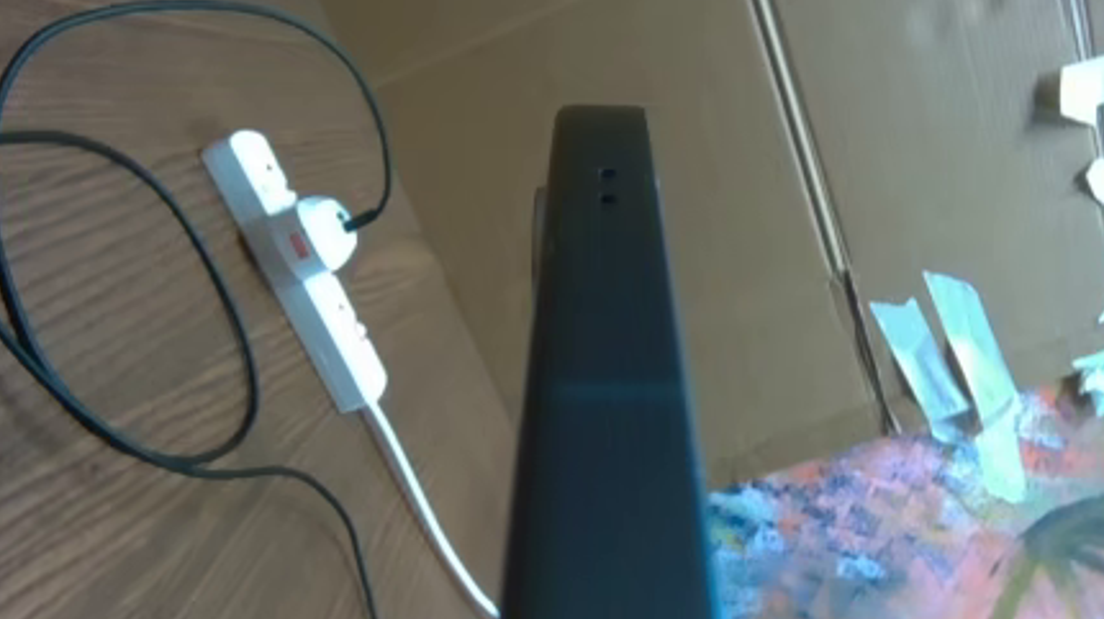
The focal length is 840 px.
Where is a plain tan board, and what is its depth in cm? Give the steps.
Pixel: (925, 32)
Edge pixels: (830, 183), (1058, 121)
Size in the image = √((1058 − 830)² + (183 − 121)²) = 236 px
Actual size ≈ 25.6 cm
Depth = focal length × actual size / size in the image = 840 × 25.6 / 236 = 91.1 cm
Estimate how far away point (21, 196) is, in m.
0.386
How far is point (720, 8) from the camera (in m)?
0.885
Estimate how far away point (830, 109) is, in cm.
91.8
